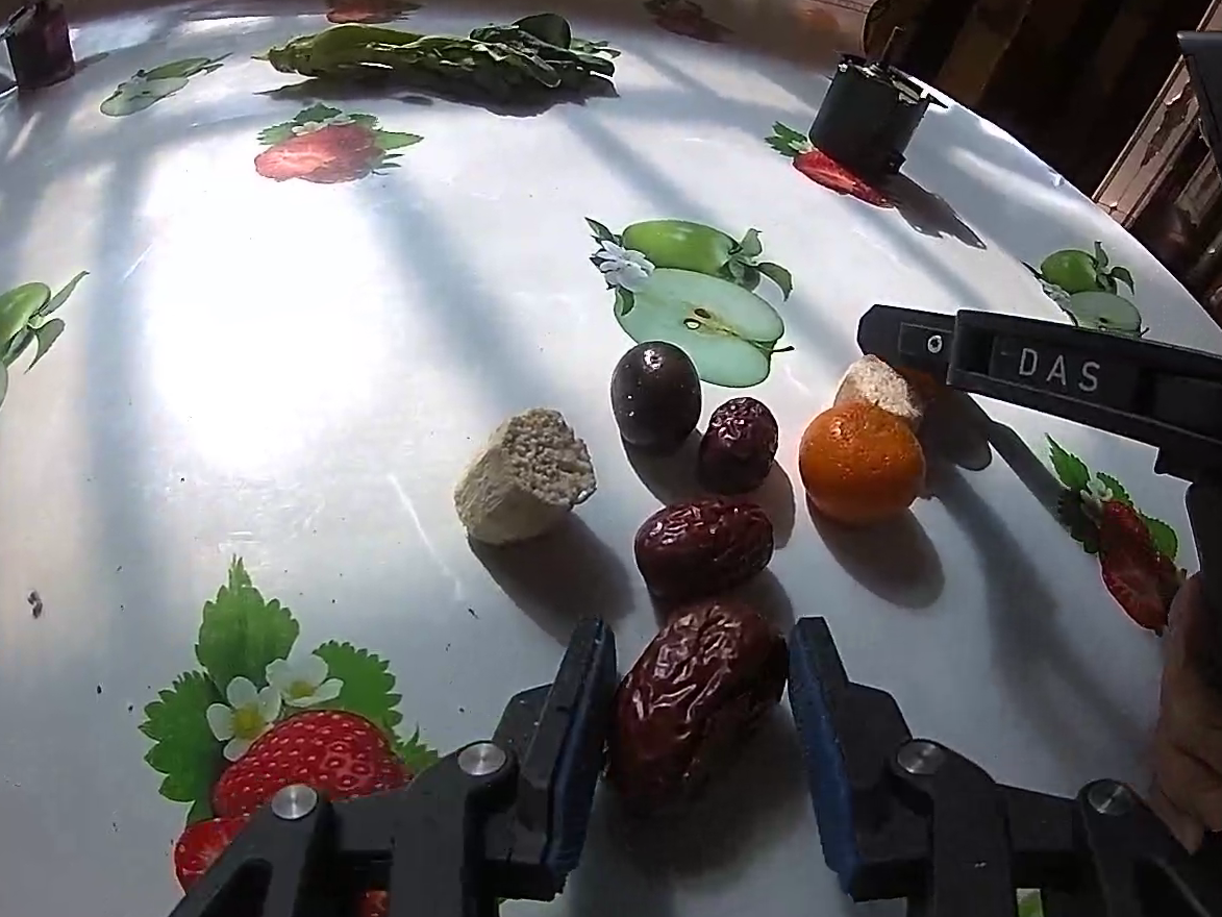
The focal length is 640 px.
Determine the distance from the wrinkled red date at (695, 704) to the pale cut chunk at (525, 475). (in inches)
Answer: approximately 2.1 inches
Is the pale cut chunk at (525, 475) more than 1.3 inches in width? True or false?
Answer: false
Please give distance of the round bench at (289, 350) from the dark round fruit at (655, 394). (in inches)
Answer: approximately 4.1 inches
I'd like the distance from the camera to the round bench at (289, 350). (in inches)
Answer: approximately 5.8 inches
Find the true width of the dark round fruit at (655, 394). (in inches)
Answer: approximately 0.9 inches
